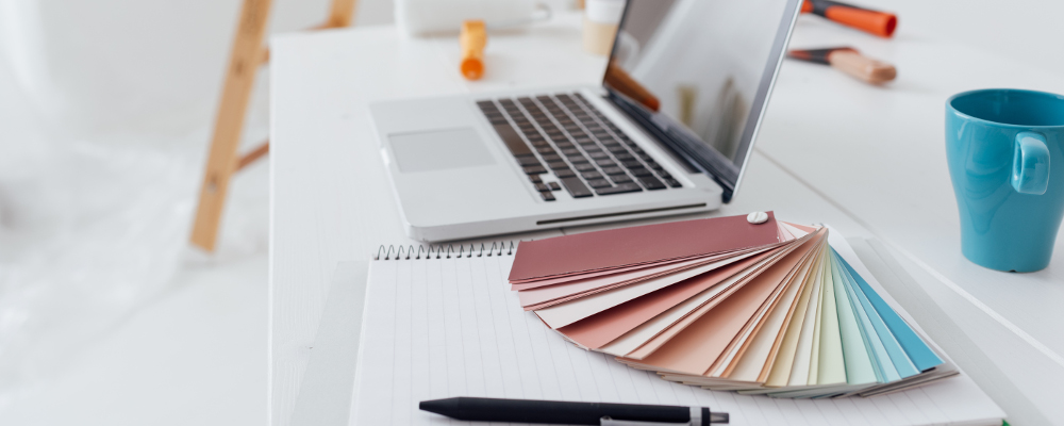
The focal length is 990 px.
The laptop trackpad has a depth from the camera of 80cm.
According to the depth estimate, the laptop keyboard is 80cm from the camera.
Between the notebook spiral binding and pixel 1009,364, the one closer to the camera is pixel 1009,364.
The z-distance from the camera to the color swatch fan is 55cm.
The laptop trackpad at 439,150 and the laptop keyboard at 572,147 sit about 11cm from each other.
